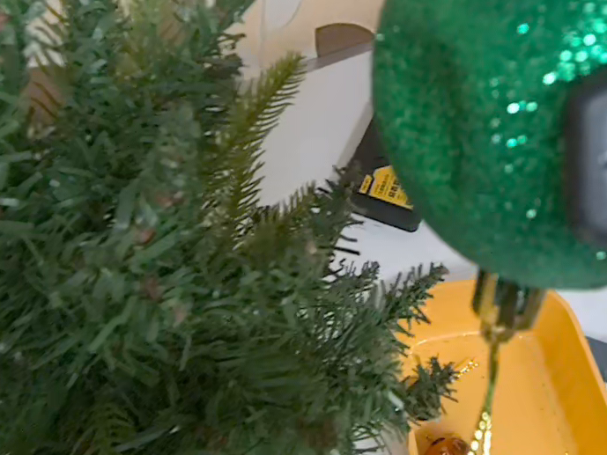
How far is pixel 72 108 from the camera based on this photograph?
172 millimetres

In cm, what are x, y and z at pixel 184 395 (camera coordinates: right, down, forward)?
(-3.3, 4.7, 19.7)

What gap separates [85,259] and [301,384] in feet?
0.227

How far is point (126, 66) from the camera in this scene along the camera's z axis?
18.5cm

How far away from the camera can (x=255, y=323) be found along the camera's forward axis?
0.182 m

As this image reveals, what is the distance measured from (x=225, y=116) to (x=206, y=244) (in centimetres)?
4.2

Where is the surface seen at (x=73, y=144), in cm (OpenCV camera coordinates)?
(-5.7, -2.1, 17.1)

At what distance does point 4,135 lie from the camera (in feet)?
0.487

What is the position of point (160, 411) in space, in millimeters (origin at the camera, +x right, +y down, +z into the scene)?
(-41, 52, 201)

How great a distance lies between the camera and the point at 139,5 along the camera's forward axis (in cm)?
19.8

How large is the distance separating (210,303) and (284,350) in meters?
0.033

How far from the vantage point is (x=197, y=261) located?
0.155 m

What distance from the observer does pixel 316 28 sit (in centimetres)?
74.5

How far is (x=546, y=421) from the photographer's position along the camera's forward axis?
0.475 metres

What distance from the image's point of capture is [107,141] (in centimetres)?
16.9

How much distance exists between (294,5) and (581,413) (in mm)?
519

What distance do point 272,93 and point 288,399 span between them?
9.5cm
